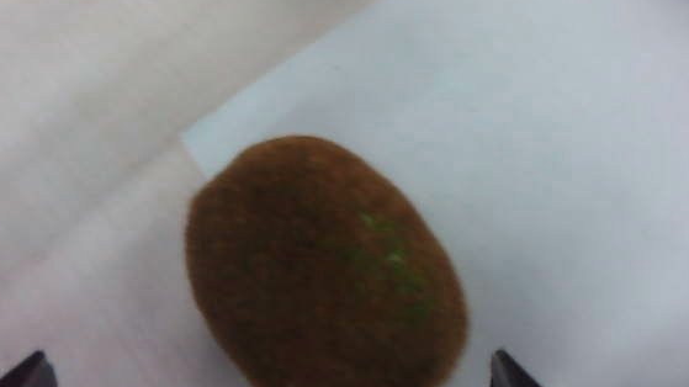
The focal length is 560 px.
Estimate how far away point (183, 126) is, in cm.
18.5
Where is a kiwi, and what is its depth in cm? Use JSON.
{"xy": [328, 289], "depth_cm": 11.2}
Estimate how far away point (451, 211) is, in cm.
16.4
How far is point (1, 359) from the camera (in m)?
0.17
